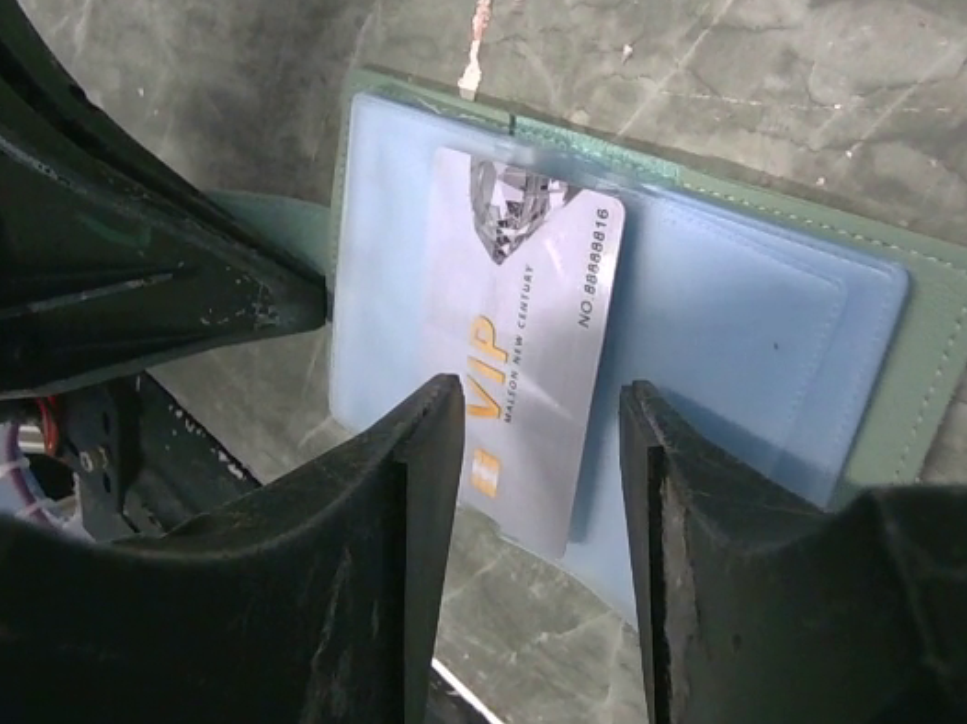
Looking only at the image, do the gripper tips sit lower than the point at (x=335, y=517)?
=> No.
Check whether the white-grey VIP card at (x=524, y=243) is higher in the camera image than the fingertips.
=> Yes.
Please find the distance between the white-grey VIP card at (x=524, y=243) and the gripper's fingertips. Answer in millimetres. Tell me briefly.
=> The distance separating the white-grey VIP card at (x=524, y=243) from the fingertips is 31 mm.
